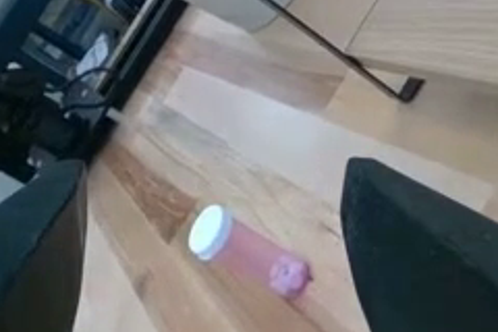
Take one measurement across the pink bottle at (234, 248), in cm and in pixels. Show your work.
Physical span ~ 6.7 cm
Edges: (196, 223), (300, 292)
Span in the image = sqrt((300 - 196)**2 + (292 - 223)**2) = 125 px
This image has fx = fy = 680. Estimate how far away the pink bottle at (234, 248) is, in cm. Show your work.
Depth = focal length * physical span / span in the image = 680 * 6.7 / 125 = 36.4 cm
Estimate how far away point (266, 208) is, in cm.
42.2
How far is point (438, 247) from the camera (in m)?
0.076
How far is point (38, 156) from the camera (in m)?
0.922
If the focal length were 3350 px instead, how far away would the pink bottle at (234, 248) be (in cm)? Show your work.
Depth = focal length * physical span / span in the image = 3350 * 6.7 / 125 = 179.6 cm
